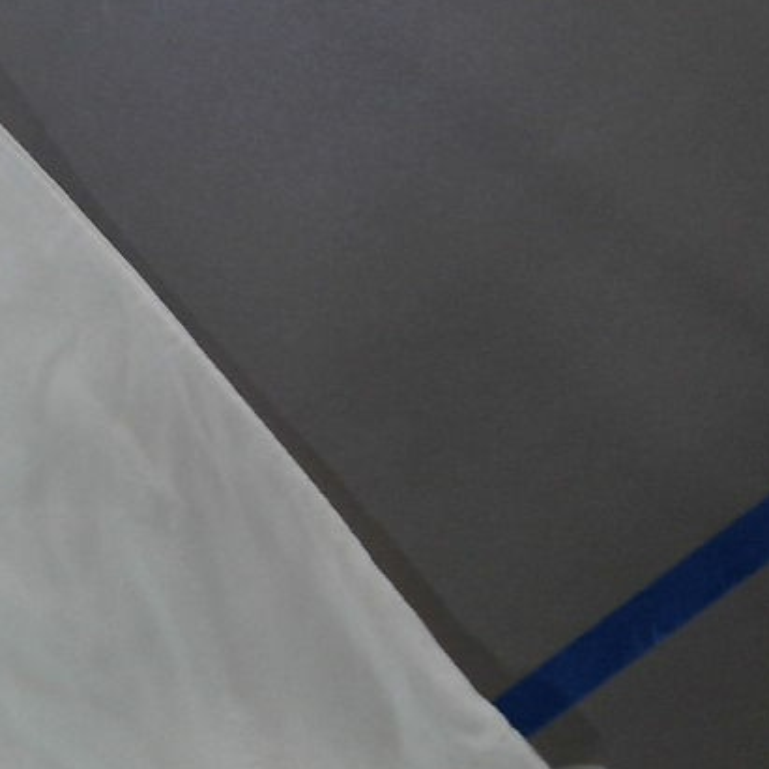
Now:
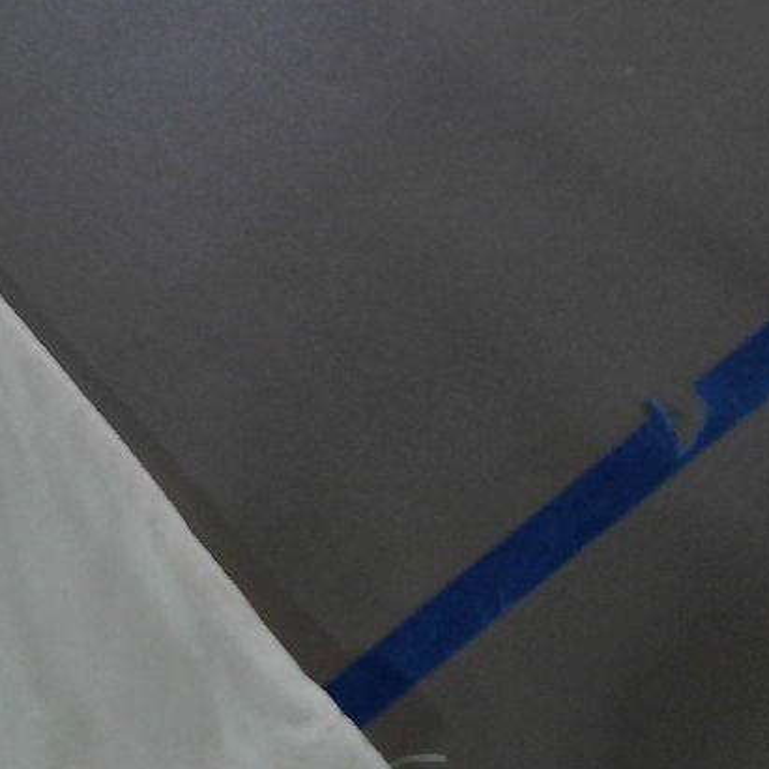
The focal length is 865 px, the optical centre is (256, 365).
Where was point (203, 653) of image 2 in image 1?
[384, 669]
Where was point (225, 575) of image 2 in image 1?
[404, 601]
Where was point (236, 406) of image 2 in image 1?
[414, 455]
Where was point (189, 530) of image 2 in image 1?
[372, 561]
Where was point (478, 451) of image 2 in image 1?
[634, 501]
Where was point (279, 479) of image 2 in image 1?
[453, 520]
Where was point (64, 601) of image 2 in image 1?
[261, 618]
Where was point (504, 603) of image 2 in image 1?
[658, 635]
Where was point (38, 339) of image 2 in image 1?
[237, 391]
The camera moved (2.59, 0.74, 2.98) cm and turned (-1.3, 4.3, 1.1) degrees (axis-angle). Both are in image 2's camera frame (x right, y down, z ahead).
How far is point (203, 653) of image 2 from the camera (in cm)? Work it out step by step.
Match in image 1: (384, 669)
Lens distortion: small
Corrected for the turn = (384, 669) rotated by (1.3, -4.3, -1.1) degrees = (323, 643)
Disparity in x = 323 − 203 = 120 px
Pixels from centre = 323 − 256 = 67 px
Depth = (focal length × move right − pixels from centre × move ahead) ÷ disparity = (865 × 2.59 − 67 × 2.98) ÷ 120 = (2240.35 − 199.66) ÷ 120 = 2040.69 ÷ 120 = 17.0 cm
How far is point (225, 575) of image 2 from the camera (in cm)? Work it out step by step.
Match in image 1: (404, 601)
Lens distortion: small
Corrected for the turn = (404, 601) rotated by (1.3, -4.3, -1.1) degrees = (341, 576)
Disparity in x = 341 − 225 = 116 px
Pixels from centre = 341 − 256 = 85 px
Depth = (focal length × move right − pixels from centre × move ahead) ÷ disparity = (865 × 2.59 − 85 × 2.98) ÷ 116 = (2240.35 − 253.3) ÷ 116 = 1987.05 ÷ 116 = 17.1 cm
